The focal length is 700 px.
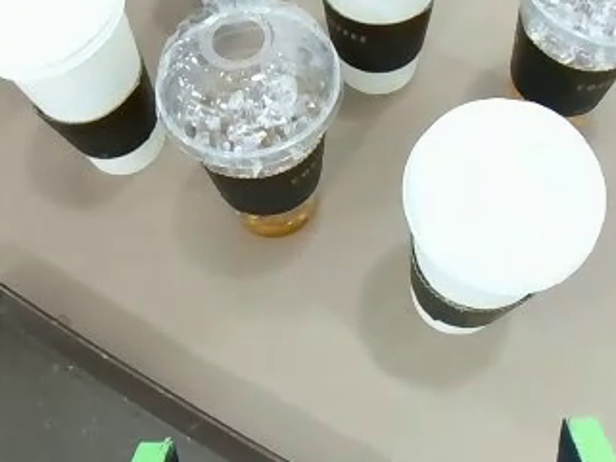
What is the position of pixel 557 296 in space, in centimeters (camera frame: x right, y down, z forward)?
(16.5, 4.3, 44.0)

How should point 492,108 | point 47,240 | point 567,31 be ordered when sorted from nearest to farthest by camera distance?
point 492,108, point 567,31, point 47,240

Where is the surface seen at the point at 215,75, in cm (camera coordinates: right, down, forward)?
(-4.2, -7.2, 31.3)

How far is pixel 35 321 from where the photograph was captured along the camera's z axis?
0.434m

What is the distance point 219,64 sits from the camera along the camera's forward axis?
311 millimetres

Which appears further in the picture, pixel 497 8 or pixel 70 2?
pixel 497 8

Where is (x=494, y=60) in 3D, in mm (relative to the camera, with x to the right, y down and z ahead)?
(142, -128, 503)

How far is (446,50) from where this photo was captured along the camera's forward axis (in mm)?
509

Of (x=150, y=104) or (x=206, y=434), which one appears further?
(x=150, y=104)

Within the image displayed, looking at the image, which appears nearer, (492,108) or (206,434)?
(492,108)

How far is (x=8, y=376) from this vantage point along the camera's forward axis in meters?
0.438

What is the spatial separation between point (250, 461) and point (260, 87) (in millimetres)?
222

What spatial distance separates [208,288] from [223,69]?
184 mm

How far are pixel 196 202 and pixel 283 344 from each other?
0.384ft

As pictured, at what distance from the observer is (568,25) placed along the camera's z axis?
33.8cm

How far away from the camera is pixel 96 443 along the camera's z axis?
419mm

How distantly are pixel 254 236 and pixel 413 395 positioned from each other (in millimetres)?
148

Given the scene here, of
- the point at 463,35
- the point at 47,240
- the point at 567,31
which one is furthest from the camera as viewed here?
the point at 463,35

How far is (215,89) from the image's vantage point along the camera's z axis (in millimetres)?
317

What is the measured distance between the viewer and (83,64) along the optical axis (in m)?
0.350

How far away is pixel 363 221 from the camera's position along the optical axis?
465mm

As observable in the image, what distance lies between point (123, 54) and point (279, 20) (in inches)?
4.16

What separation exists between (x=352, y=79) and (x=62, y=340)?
271 millimetres
